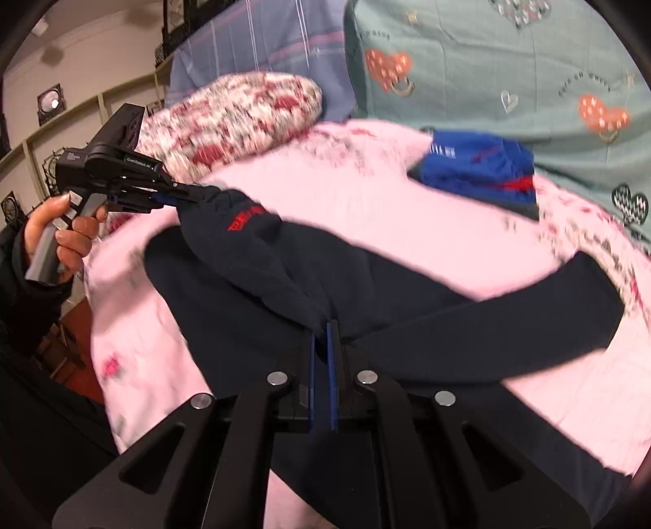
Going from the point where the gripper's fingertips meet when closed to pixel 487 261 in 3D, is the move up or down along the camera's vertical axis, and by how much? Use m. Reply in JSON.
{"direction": "up", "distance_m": 0.042}

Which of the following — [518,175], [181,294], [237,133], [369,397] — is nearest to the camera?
[369,397]

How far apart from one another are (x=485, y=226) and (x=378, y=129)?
0.433 meters

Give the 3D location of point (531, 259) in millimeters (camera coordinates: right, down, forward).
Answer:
(276, -9, 243)

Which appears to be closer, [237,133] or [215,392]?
[215,392]

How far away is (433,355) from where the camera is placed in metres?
0.156

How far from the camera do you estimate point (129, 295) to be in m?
0.235

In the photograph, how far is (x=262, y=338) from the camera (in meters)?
0.178

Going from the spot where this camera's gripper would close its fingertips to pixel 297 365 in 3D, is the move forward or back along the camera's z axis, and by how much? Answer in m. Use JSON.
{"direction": "back", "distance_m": 0.042}

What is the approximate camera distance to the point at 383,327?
17.5 cm

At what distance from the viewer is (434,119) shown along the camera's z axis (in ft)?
1.761

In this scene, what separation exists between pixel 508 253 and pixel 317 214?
267 millimetres

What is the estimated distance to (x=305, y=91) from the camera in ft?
1.980

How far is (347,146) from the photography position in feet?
1.846

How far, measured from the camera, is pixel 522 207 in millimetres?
304

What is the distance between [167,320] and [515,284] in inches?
14.67

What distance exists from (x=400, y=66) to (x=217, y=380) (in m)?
0.754

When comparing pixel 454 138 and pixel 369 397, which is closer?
pixel 369 397

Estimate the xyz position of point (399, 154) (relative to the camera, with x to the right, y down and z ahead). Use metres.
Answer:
(0.172, -0.247, 0.497)

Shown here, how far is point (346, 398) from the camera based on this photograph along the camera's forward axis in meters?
0.072

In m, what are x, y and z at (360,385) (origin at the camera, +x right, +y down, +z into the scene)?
(0.013, 0.039, 0.074)

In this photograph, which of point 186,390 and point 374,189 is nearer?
point 186,390

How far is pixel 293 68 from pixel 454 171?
701mm

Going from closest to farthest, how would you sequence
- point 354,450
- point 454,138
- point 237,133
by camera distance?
point 354,450, point 454,138, point 237,133

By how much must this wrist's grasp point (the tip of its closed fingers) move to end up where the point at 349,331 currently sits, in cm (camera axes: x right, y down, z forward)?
(1.9, 1.0, 4.4)

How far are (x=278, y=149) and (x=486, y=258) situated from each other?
54.9 cm

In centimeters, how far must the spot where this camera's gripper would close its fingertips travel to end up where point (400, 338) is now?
6.7
